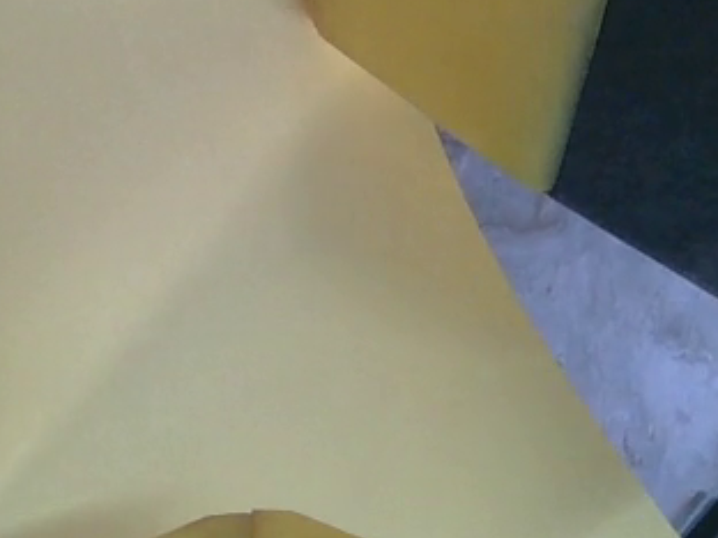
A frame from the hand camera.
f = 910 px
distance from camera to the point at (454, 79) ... 0.103m.
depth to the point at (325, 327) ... 0.140m.
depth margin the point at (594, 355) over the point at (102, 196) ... 0.156m.
